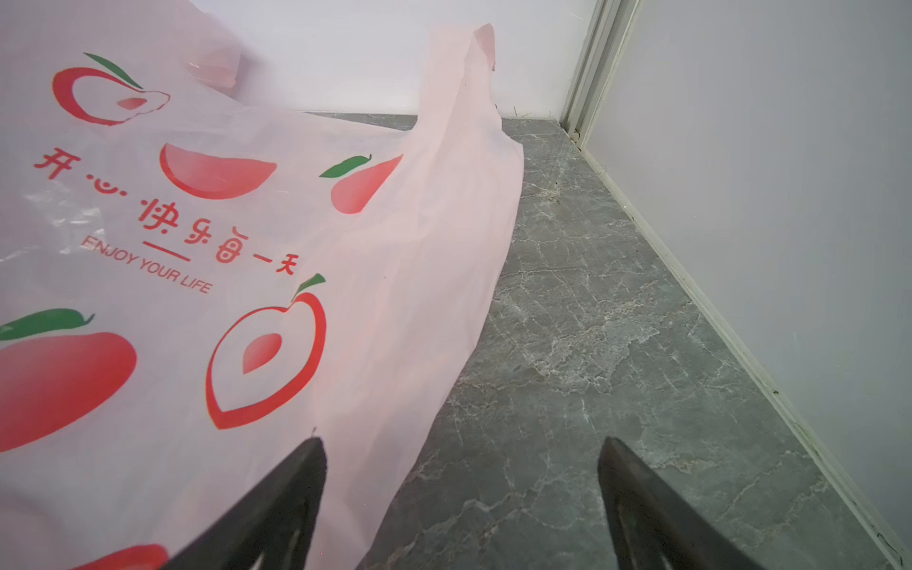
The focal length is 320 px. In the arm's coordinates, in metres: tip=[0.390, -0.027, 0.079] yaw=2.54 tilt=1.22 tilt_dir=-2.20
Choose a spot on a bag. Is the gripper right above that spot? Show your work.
Bag: pixel (251, 264)
Spot straight below the gripper: (444, 504)
Error right in the picture ≈ -0.122 m
Error up in the picture ≈ 0.110 m
Picture right, in the arm's axes = (cos(yaw), sin(yaw)) = (cos(2.54), sin(2.54)) = (-0.824, 0.566)
Picture up, in the arm's axes = (-sin(yaw), cos(yaw)) = (-0.566, -0.824)
Move = error right · picture right + error up · picture up = -0.122 · (-0.824, 0.566) + 0.110 · (-0.566, -0.824) = (0.038, -0.160) m
New position = tip + move = (0.390, -0.027) + (0.038, -0.160) = (0.428, -0.187) m
Length of the move = √(0.038² + (-0.160)²) = 0.164 m
Lined up (within 0.02 m)? 0.164 ≥ 0.02, so no
